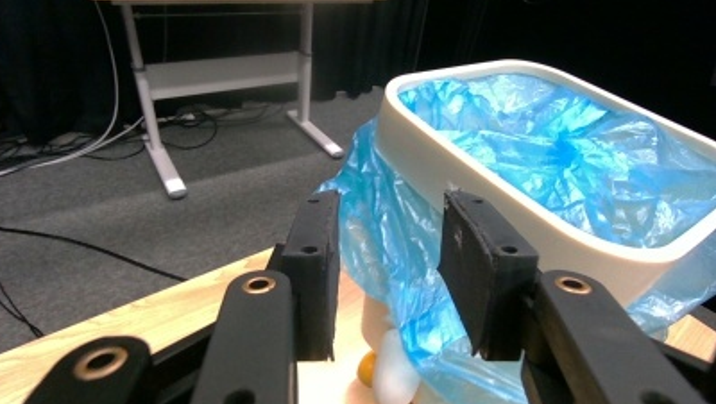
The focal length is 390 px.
Compared to the surface at x=602, y=163, how much farther from the lens is the surface at x=242, y=99? A rough figure will do.
=> 2.0 m
Compared to the surface at x=657, y=95, how much farther from the lens is the surface at x=135, y=159? A rough figure will do.
=> 0.6 m
Compared to the surface at x=36, y=324, how much farther from the lens is the surface at x=74, y=11? A rough figure will do.
=> 0.4 m
